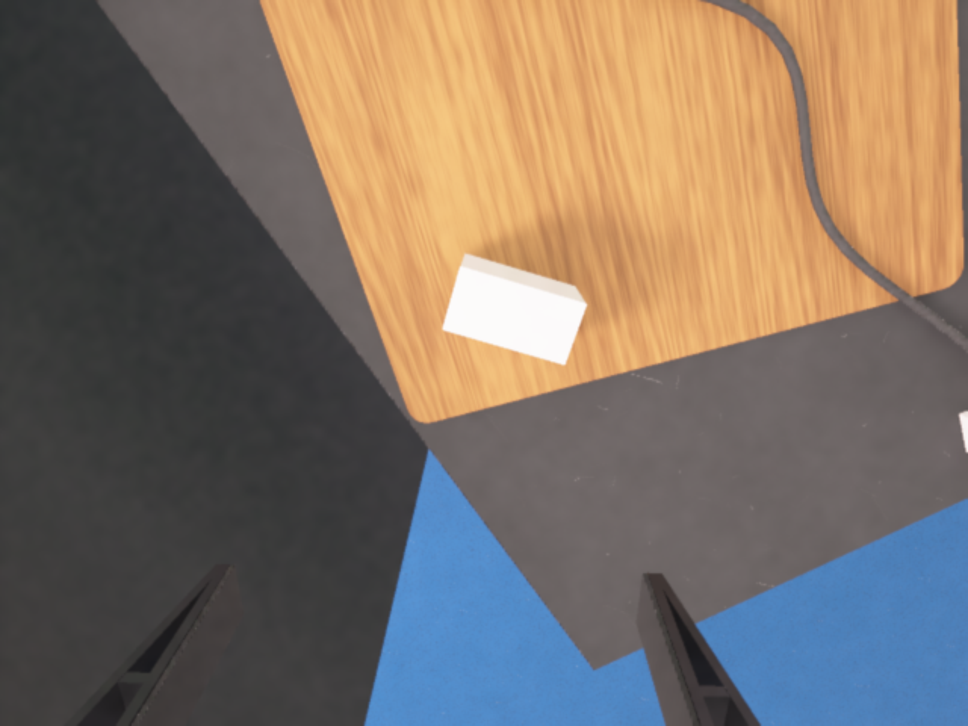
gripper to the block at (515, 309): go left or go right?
My answer: right.

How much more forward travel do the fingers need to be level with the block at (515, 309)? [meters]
Still 0.229 meters.

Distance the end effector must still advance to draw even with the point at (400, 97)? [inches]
About 11.2 inches.

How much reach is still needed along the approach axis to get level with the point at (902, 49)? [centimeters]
28.4 centimeters forward.

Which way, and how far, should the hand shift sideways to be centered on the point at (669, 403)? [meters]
0.132 meters right.

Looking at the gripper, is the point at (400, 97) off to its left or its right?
Left, as far as I can tell.

